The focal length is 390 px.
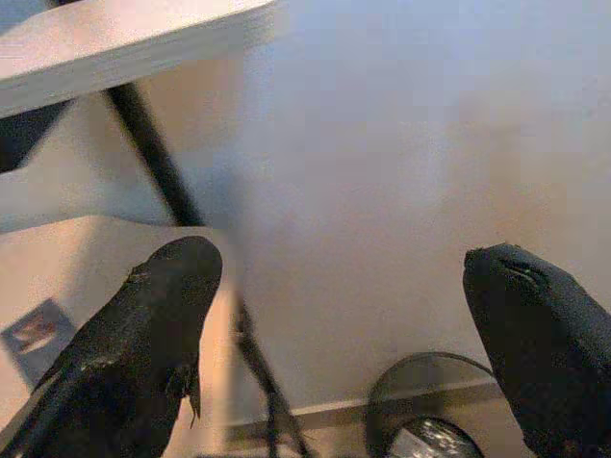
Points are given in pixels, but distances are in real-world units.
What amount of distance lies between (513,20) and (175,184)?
319mm

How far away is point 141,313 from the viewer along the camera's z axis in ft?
0.22

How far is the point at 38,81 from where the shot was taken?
5.43 inches

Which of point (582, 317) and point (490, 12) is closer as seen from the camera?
point (582, 317)

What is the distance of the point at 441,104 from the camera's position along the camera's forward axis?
1.247 feet

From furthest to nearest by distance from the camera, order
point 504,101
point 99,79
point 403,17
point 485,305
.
1. point 504,101
2. point 403,17
3. point 99,79
4. point 485,305

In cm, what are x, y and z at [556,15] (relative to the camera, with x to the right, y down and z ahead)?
(21.1, -17.9, 33.0)

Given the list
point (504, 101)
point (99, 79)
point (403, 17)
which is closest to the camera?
point (99, 79)

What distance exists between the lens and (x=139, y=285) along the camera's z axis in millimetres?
74

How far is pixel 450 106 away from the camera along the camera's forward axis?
1.255ft

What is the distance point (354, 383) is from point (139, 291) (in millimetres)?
791

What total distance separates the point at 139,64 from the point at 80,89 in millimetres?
24

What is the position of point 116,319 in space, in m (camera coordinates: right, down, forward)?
(-0.031, 0.015, 0.066)

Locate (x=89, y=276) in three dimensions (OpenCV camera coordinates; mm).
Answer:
(-185, 41, 339)

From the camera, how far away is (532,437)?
0.07 meters

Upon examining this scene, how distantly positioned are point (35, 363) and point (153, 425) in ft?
0.92

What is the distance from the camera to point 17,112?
5.72 inches

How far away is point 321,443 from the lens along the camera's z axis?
84.3 cm

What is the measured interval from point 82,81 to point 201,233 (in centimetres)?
23.2

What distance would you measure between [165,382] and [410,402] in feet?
2.80

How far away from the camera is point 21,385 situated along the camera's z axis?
273mm

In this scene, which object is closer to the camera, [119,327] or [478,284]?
[119,327]
